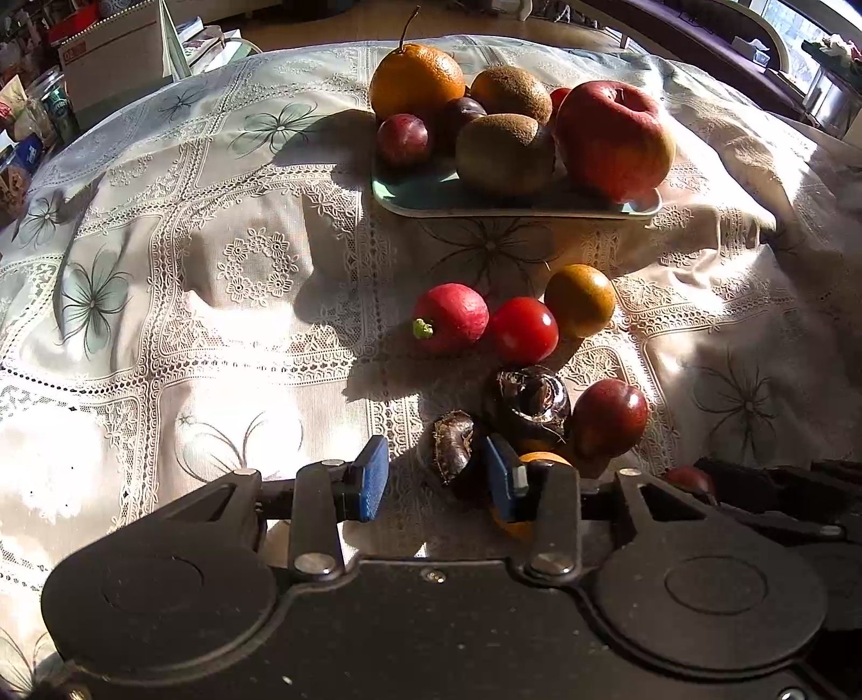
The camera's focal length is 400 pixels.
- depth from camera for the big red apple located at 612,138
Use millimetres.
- 184 mm
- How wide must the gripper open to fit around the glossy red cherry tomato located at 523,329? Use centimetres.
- 3.2 cm
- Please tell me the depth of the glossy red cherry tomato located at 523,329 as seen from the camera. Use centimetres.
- 18.5 cm
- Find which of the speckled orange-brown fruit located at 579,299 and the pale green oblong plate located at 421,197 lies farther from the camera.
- the pale green oblong plate
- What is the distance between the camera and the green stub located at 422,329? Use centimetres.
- 18.1 cm
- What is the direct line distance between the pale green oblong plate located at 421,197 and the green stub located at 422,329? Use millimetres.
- 90 mm
